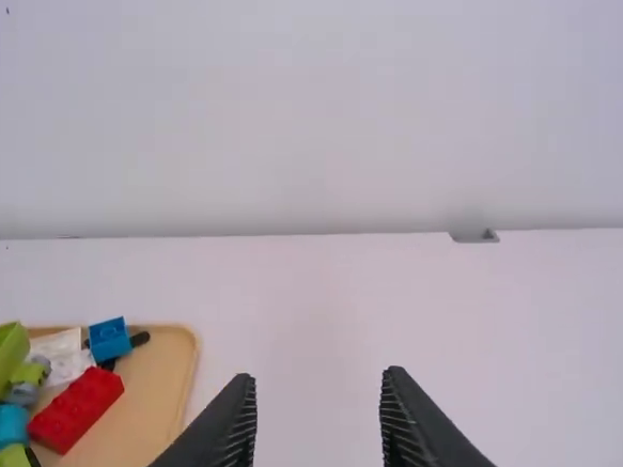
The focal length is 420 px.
(1) Am I right that the spot at [336, 309] is closer to the camera than the spot at [10, 421], or not?
Solution: No.
(2) what depth is the spot at [271, 402] at
Use cm. A rough figure will do.
Solution: Roughly 36 centimeters.
(3) What is the depth value of the spot at [345, 123]? Use cm. A rough figure will do.
Solution: Roughly 55 centimeters.
(4) Checking: how far is the spot at [507, 55] from my camera right now? Use cm. A rough figure will do.
Solution: Roughly 51 centimeters.
(5) Estimate how far from the lens the spot at [252, 27] is. Use cm. A rough figure will do.
Solution: Roughly 49 centimeters.
